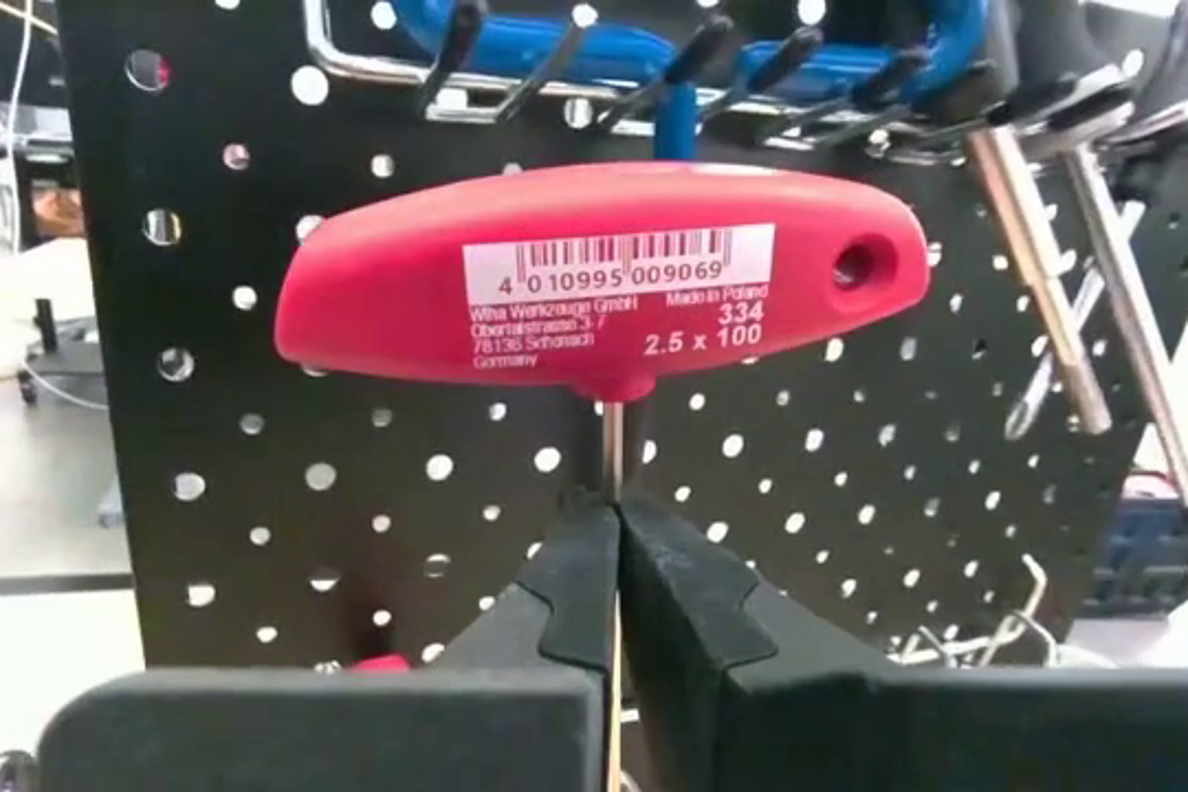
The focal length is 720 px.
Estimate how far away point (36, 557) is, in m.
1.891
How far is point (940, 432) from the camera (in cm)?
20.8
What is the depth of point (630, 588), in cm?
8.9
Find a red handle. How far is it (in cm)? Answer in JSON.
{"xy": [597, 278], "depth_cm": 8.2}
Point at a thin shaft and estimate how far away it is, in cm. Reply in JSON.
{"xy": [1017, 201], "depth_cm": 14.8}
